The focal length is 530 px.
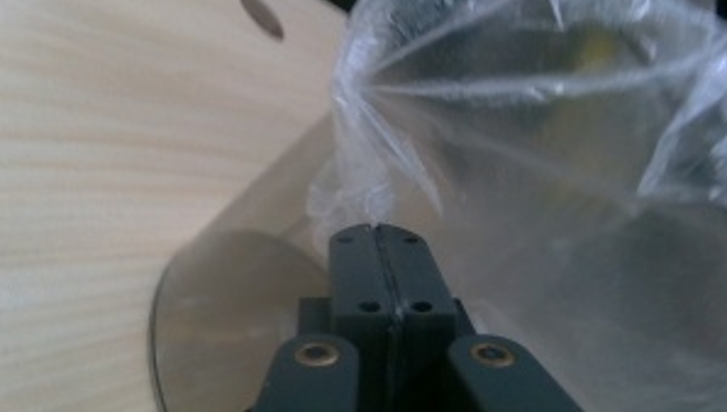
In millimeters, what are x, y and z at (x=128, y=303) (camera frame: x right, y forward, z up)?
(-80, 173, -33)

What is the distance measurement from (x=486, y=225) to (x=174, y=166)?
0.143m

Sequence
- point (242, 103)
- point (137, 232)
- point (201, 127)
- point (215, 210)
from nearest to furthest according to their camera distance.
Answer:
point (137, 232) → point (215, 210) → point (201, 127) → point (242, 103)

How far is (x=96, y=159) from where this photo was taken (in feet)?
0.647

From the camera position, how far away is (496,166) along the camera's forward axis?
16.3 centimetres

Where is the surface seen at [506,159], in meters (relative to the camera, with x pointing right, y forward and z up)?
(0.042, 0.162, 0.014)

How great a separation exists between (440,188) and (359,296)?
0.273 feet

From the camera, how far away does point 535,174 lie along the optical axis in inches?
6.37

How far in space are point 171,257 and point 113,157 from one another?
47mm

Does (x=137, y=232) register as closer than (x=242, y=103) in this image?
Yes

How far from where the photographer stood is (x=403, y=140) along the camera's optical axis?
0.537 ft

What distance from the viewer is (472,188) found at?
6.44 inches

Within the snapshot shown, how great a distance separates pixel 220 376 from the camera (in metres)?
0.171

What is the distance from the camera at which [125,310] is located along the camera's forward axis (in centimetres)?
17.1

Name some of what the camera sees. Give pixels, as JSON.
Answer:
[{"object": "film", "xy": [564, 127]}]

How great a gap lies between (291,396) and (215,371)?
0.404 ft

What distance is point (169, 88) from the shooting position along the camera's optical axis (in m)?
0.264

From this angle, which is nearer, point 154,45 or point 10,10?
point 10,10
